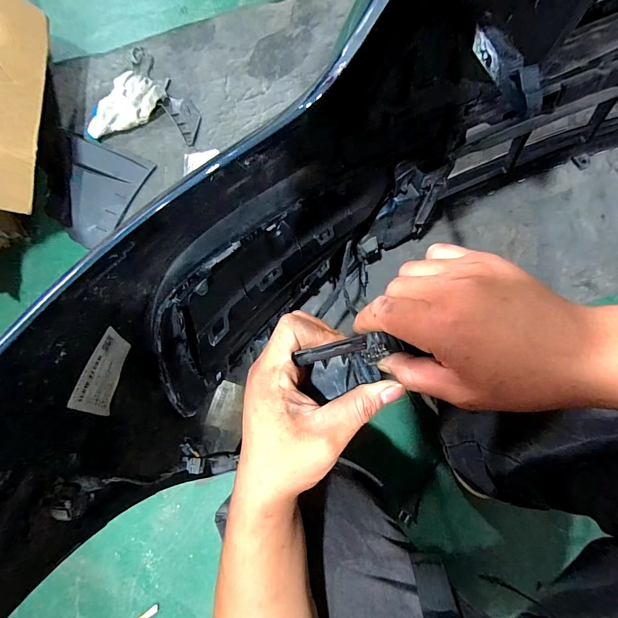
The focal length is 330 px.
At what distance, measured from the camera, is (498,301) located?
0.183m

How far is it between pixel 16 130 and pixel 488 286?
786mm

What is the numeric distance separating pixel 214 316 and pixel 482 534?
25.38 inches

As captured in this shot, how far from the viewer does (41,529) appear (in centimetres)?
27.5

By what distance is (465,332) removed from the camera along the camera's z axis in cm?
18.0

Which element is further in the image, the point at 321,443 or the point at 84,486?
the point at 84,486

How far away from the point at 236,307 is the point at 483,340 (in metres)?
0.322

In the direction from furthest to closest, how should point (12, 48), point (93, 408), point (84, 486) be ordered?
point (12, 48) → point (93, 408) → point (84, 486)

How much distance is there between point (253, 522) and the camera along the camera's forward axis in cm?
23.4

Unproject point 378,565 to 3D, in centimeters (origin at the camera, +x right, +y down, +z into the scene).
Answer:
(6.7, 24.9, 32.1)

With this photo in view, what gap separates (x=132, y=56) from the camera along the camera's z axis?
71.7 centimetres

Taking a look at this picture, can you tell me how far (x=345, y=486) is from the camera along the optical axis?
36.4 cm

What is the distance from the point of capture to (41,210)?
25.91 inches

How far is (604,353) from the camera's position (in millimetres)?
168

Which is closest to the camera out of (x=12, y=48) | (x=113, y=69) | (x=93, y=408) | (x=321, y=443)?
(x=321, y=443)

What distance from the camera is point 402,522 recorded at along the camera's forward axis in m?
0.608

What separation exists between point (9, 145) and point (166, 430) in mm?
560

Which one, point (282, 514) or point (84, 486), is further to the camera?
point (84, 486)

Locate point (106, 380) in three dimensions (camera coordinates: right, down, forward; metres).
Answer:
(-0.213, 0.075, 0.348)

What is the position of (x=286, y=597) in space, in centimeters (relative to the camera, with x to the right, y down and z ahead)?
(-1.6, 21.1, 24.3)

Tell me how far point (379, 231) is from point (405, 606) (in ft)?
1.608

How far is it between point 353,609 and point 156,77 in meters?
0.946

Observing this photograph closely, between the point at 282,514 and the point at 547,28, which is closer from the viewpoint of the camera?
the point at 282,514
